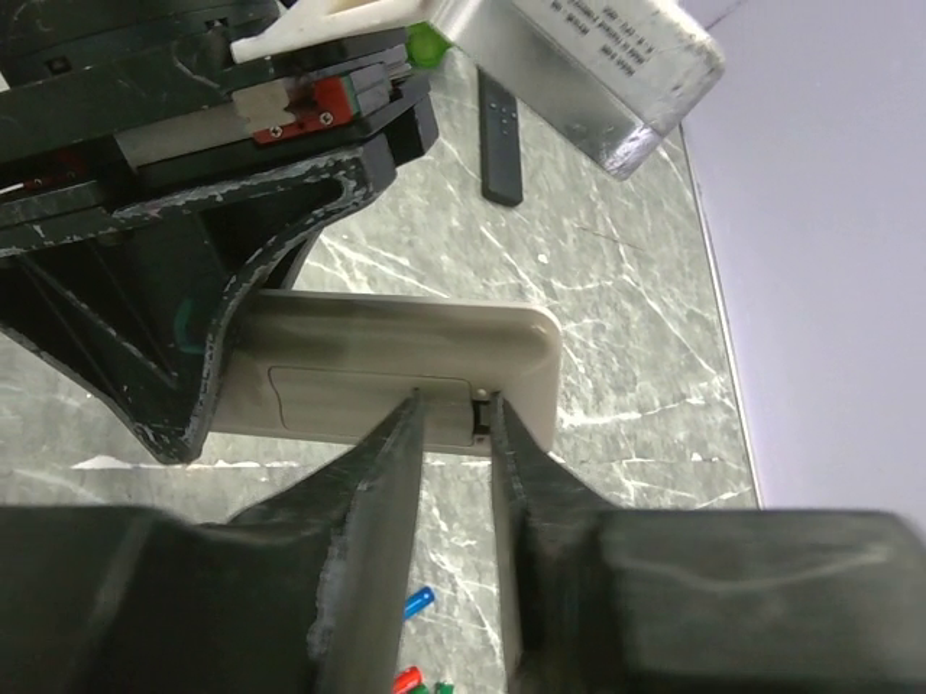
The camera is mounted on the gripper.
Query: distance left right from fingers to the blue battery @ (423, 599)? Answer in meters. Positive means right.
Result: -0.026
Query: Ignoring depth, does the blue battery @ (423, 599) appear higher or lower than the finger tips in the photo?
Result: lower
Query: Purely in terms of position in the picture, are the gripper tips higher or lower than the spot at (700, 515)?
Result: higher
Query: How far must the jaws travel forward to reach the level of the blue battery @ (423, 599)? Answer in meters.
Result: 0.021
